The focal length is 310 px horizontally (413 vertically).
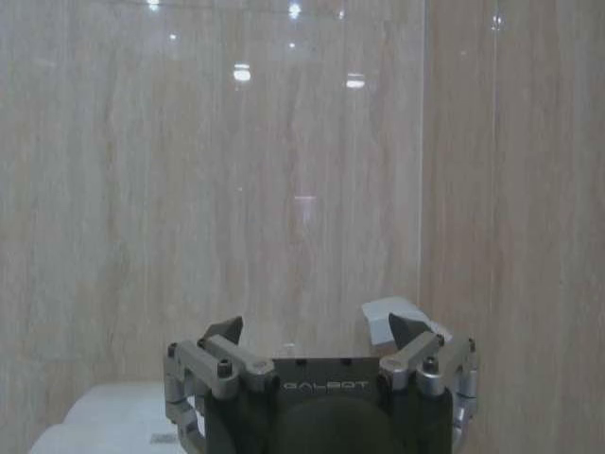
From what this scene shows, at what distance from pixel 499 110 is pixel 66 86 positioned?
0.843 m

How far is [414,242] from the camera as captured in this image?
0.715 m

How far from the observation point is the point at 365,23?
0.702 m

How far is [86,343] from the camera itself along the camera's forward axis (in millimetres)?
670

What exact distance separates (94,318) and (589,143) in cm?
87.0

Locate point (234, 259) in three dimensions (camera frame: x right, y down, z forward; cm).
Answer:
(-16.1, 5.3, 69.0)

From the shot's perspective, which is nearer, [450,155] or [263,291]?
[450,155]

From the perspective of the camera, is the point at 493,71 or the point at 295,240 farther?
the point at 295,240

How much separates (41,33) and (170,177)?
358mm

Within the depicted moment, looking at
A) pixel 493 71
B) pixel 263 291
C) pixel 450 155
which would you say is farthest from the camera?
pixel 263 291

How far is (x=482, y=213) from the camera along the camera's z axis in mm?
489

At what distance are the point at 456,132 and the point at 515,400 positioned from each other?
13.71 inches

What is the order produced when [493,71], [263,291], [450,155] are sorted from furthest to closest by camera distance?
[263,291]
[450,155]
[493,71]

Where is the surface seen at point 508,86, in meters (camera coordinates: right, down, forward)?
(0.290, -0.153, 0.440)

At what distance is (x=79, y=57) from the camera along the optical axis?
2.181ft

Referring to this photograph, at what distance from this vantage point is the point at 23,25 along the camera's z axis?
2.168 ft

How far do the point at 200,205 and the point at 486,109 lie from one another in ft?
1.860

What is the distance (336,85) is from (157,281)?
52.0cm

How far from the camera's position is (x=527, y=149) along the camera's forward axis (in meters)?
0.401

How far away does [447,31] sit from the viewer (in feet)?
2.001

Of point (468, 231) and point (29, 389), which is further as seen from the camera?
point (29, 389)

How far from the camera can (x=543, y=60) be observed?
0.382 meters

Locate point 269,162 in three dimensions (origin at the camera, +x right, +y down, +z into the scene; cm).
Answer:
(-8.2, -11.2, 69.2)
